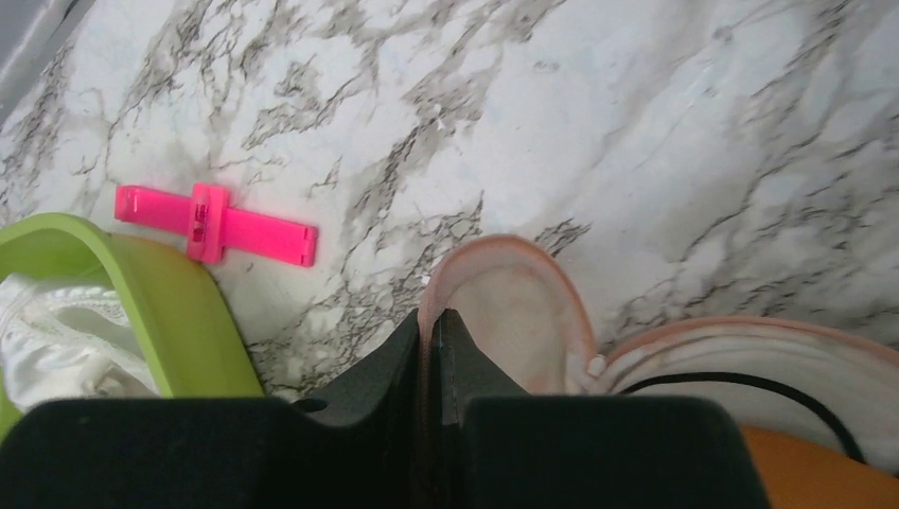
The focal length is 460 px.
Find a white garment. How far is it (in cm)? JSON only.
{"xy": [70, 350], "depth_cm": 26.9}
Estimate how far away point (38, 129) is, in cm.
36.2
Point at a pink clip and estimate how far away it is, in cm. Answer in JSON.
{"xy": [216, 227], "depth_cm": 29.4}
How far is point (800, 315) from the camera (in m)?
0.203
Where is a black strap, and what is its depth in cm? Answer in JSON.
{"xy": [741, 379], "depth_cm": 18.6}
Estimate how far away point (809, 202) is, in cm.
19.9
